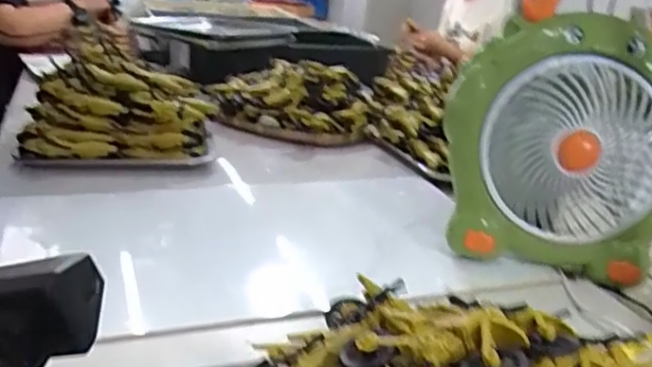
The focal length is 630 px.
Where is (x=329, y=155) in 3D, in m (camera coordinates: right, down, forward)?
(0.005, -0.044, 0.973)

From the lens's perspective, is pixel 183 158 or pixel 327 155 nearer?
pixel 183 158

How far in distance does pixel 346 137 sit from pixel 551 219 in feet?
1.48

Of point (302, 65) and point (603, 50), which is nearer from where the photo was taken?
point (603, 50)

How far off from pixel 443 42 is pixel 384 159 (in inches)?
48.05

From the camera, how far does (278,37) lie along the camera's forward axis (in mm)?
1347

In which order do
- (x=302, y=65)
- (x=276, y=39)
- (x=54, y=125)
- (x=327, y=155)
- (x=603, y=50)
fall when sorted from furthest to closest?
(x=276, y=39)
(x=302, y=65)
(x=327, y=155)
(x=54, y=125)
(x=603, y=50)

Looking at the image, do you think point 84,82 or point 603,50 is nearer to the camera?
point 603,50

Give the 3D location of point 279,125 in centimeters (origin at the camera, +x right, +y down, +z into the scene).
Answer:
(-7.4, -9.2, 100.0)

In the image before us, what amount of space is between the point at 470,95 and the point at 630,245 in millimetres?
219

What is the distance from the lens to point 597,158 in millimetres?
609

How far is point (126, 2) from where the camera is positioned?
5.407 ft

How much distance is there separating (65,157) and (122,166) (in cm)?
6.7

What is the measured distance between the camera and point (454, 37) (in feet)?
6.80

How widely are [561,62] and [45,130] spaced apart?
0.59 metres

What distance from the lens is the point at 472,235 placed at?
0.62 meters

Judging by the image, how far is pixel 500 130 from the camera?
63.0 centimetres

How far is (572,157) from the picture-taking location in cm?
61.0

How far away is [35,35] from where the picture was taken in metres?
1.42

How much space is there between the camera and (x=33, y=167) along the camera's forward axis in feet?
2.57

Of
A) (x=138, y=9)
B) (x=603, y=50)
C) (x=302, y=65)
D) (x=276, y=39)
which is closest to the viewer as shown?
(x=603, y=50)

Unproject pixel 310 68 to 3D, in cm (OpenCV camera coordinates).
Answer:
(-2.6, -19.4, 106.6)
